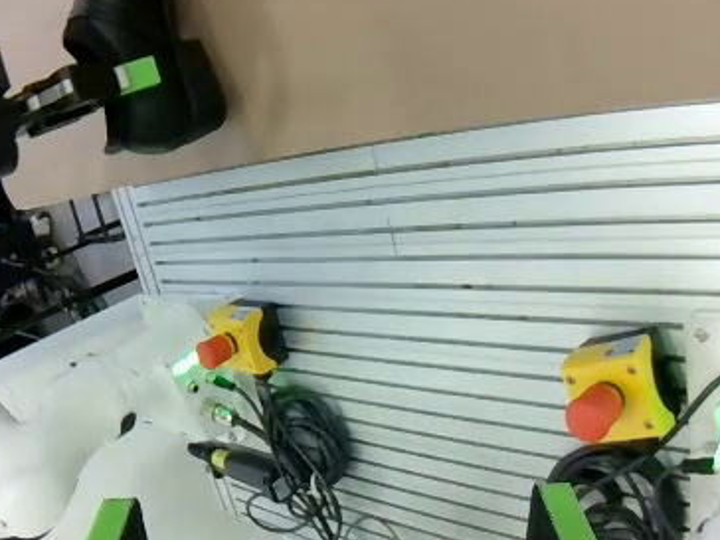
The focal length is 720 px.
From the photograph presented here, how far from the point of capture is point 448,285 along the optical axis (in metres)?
0.70

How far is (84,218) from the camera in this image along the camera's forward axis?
2.68 meters

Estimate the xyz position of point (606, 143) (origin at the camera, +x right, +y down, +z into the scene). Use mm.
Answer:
(194, -101, 538)

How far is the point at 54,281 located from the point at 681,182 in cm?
301.1

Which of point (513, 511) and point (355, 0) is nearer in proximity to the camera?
point (355, 0)

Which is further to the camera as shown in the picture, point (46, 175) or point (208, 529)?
point (208, 529)

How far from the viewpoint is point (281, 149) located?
57.5 centimetres

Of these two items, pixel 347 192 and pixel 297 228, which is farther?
pixel 297 228

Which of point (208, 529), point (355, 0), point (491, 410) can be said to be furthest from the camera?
point (208, 529)

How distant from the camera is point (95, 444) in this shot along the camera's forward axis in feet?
2.79

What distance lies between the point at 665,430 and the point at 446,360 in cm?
25.6

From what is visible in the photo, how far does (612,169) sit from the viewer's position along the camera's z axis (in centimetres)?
54.2

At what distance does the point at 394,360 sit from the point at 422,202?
0.651 ft

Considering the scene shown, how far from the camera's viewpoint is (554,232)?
0.60 m

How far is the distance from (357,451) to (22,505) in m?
0.42

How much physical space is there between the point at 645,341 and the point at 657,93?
9.60 inches

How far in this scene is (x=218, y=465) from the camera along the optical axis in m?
1.09

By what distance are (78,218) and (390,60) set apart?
251.2 centimetres

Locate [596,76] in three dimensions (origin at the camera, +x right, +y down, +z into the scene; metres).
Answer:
(0.137, -0.112, 0.389)

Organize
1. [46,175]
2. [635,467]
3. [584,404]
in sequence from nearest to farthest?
[584,404], [635,467], [46,175]

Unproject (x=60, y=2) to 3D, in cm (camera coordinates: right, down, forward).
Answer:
(-32.7, -30.0, 70.9)

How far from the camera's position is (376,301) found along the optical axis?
0.77 metres

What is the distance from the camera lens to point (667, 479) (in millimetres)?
588
